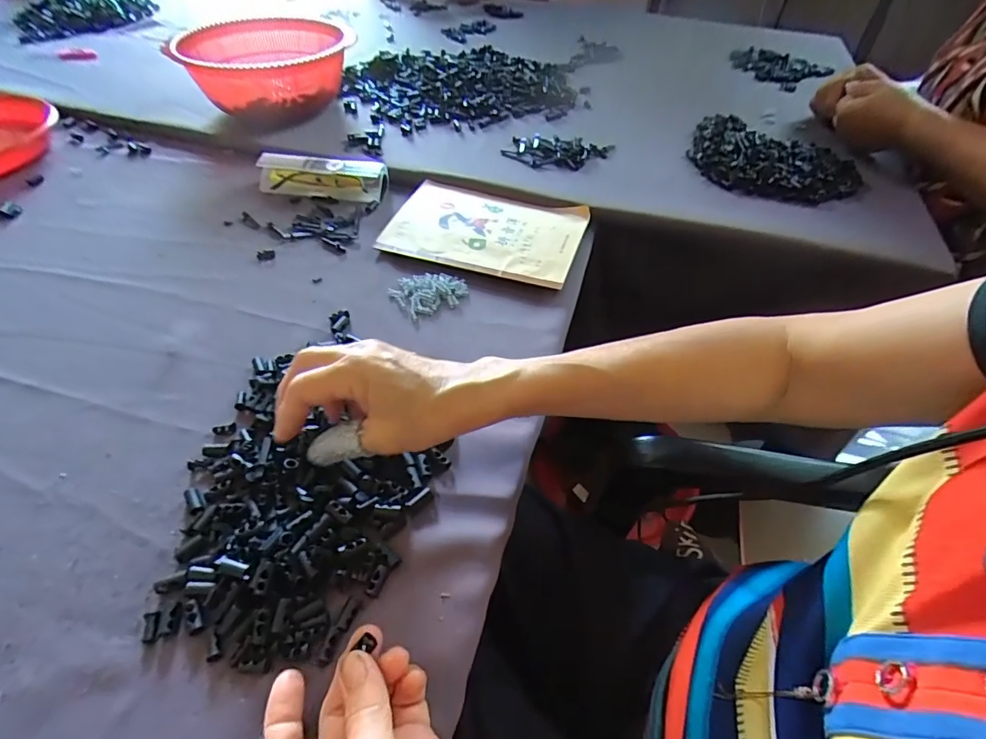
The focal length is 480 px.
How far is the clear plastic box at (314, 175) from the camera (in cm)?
59.5
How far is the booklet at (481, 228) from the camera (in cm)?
53.6
